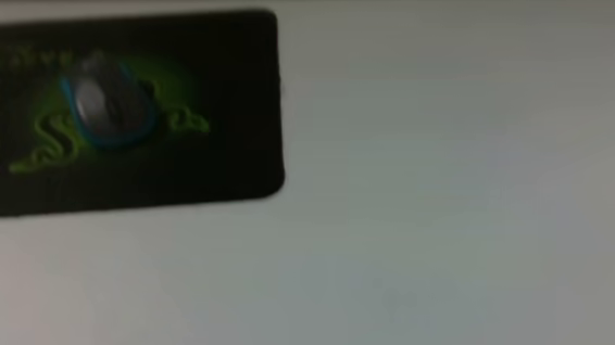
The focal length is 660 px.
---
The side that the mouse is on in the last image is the left.
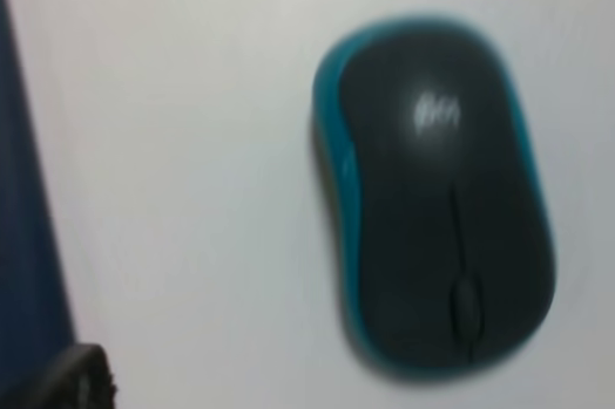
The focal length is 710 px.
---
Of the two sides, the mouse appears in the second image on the right.
